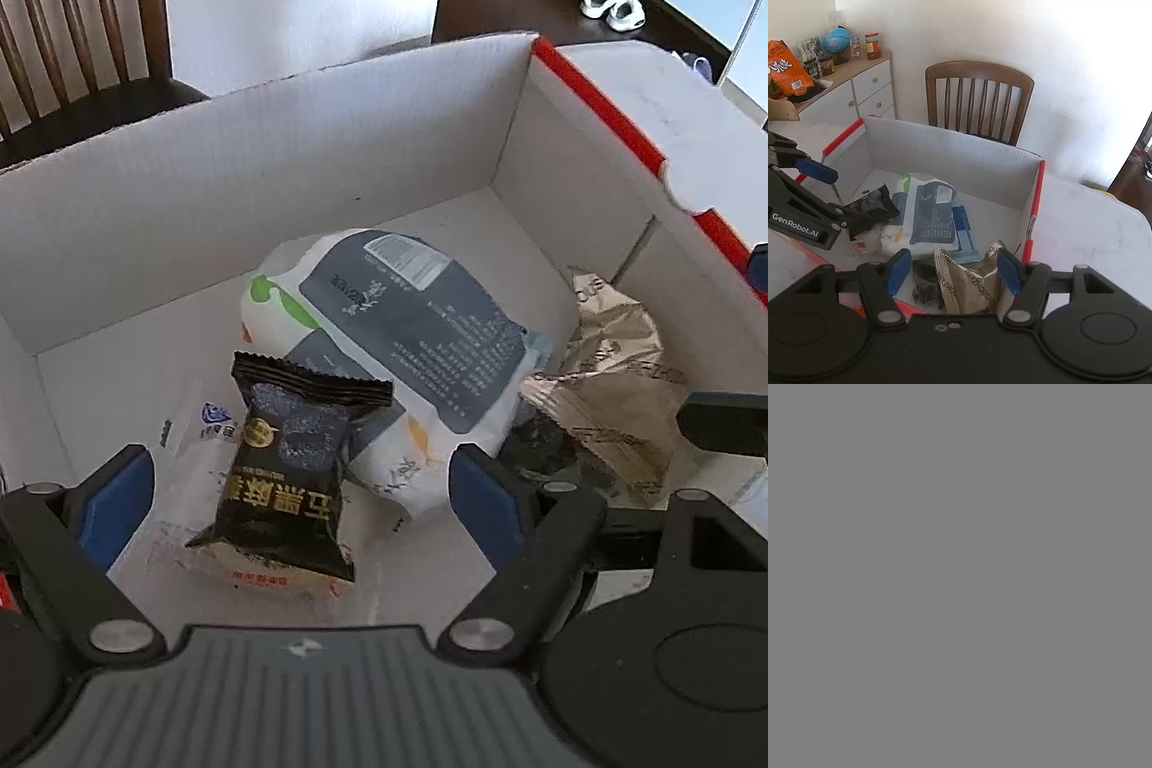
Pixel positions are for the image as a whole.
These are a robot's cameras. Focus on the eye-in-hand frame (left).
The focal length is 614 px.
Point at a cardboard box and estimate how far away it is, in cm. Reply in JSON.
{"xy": [228, 189], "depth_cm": 25.9}
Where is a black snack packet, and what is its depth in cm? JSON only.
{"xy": [285, 467], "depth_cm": 18.7}
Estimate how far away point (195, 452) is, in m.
0.215
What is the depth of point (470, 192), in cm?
34.7
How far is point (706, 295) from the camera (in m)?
0.220
